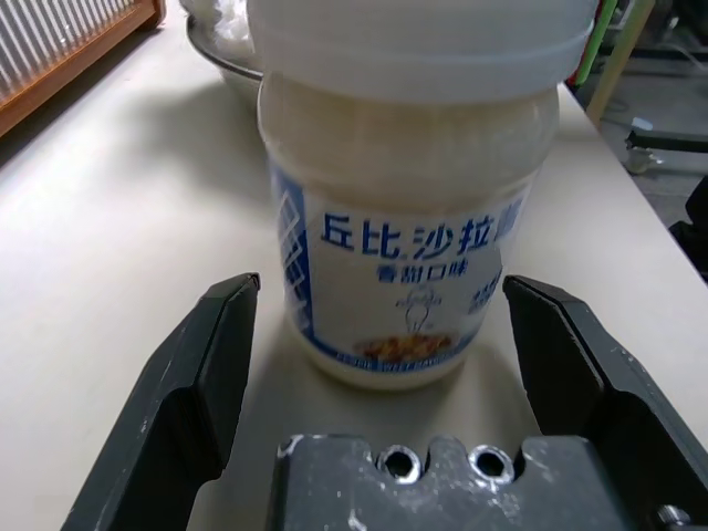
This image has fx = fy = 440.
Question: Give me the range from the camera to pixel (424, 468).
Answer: roughly 6.3 centimeters

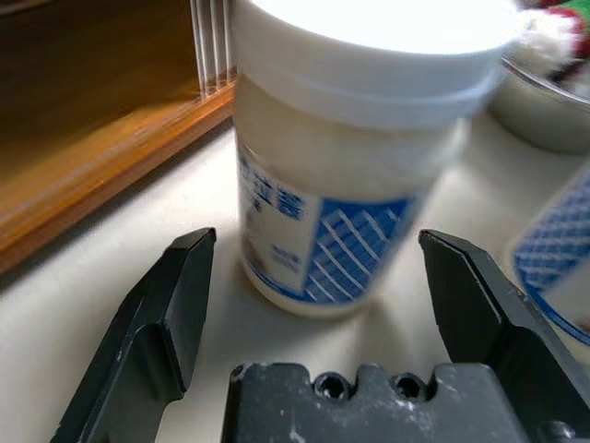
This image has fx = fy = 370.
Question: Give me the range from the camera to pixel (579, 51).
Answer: roughly 20.3 centimeters

